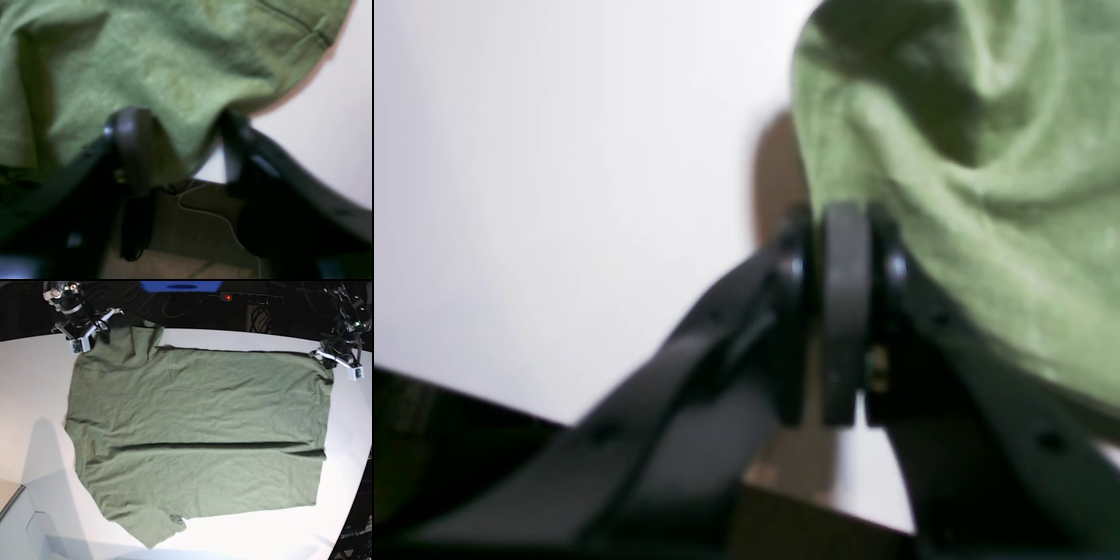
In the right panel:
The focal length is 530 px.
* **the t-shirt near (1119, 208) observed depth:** 141 mm
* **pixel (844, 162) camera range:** 138 mm
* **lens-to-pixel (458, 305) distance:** 172 mm
